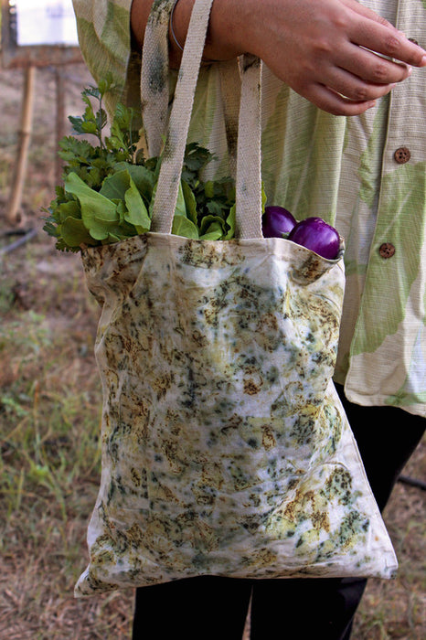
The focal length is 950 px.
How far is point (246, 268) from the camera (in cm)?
100.0
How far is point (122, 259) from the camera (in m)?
1.04
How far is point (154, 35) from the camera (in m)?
1.06
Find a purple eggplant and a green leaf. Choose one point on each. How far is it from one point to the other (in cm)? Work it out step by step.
Purple eggplant: pixel (316, 237), depth ≈ 103.0 cm
Green leaf: pixel (127, 197), depth ≈ 101.4 cm
Offset across the image ≈ 20.9 cm
Depth offset = 103.0 - 101.4 = 1.6 cm
Straight-line distance = sqrt(offset across the image^2 + depth offset^2) = sqrt(20.9^2 + 1.6^2) = 21.0 cm
